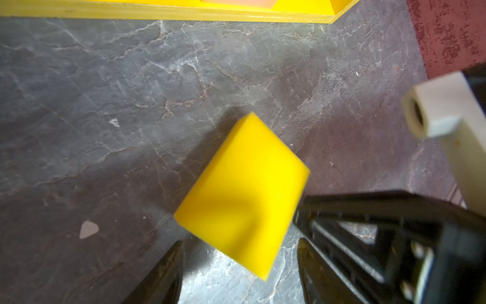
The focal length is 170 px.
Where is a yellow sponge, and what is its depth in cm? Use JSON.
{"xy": [237, 208], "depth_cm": 11.1}
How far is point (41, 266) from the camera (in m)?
0.09
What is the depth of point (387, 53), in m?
0.30
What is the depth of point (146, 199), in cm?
11.1
